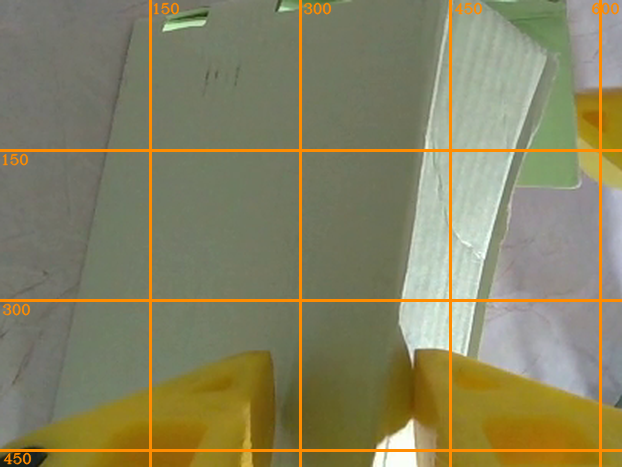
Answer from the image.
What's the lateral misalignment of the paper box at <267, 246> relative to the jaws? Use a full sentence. The off-center distance of the paper box at <267, 246> from the gripper centerline is 1.2 cm to the left.
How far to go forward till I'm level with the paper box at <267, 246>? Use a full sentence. Looking down the gripper's axis, the fingertips are behind the paper box at <267, 246> by 1.8 cm.
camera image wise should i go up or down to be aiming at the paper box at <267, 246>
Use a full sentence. To face the paper box at <267, 246> head-on, the arm should shift in its camera frame up.
